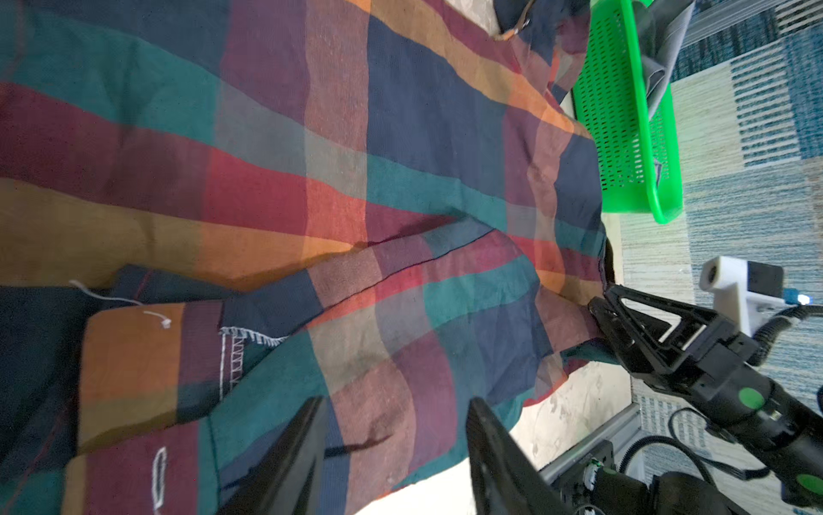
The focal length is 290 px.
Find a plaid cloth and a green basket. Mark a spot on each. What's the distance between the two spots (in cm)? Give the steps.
Plaid cloth: pixel (438, 324), depth ≈ 22.7 cm
Green basket: pixel (632, 142), depth ≈ 43.3 cm
Gap in the image plane ≈ 38.5 cm
Depth gap = 43.3 − 22.7 = 20.6 cm
Distance = √(gap in the image plane² + depth gap²) = √(38.5² + 20.6²) = 43.7 cm
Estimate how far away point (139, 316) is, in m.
0.119
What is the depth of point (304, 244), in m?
0.172
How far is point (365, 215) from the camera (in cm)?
20.9
